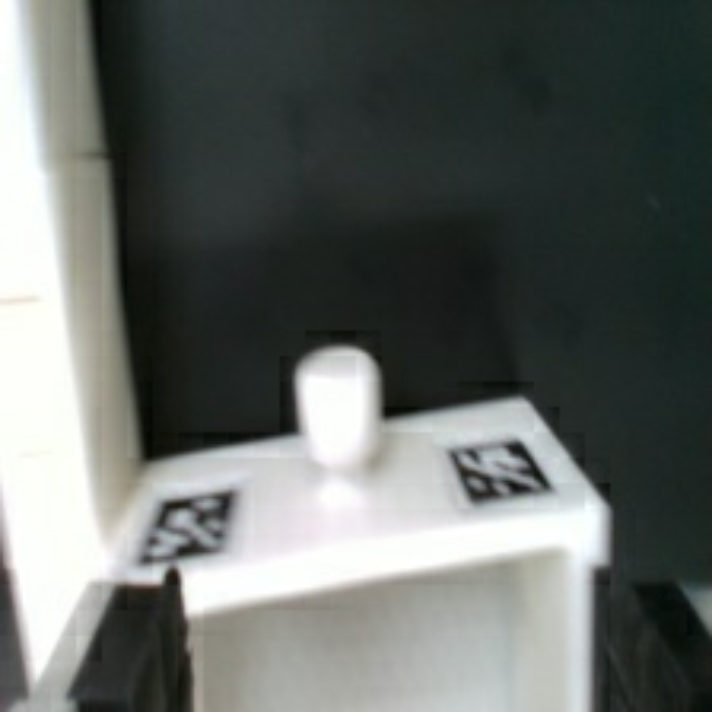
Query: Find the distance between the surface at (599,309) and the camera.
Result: 0.150 m.
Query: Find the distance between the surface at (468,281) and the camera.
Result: 0.146 m.
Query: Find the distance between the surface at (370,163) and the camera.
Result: 0.139 m.
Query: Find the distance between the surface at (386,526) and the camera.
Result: 0.111 m.
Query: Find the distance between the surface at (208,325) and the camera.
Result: 0.143 m.
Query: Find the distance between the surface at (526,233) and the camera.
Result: 0.145 m.
